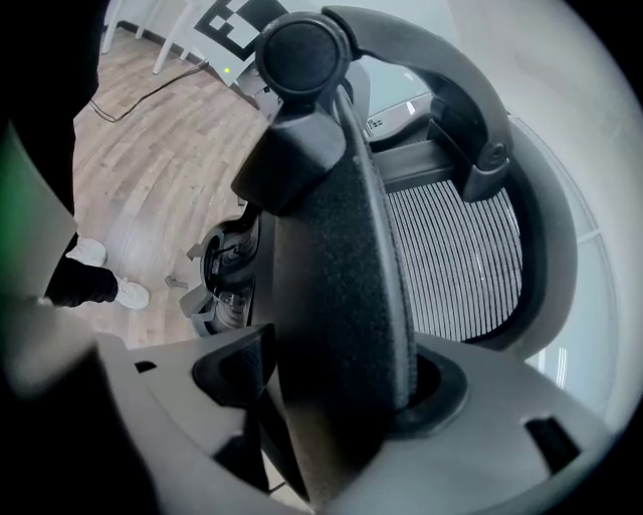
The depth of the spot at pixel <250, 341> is 0.083 meters.
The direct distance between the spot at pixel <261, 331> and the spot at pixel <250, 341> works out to 0.013 meters.
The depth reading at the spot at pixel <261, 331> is 0.096 meters.
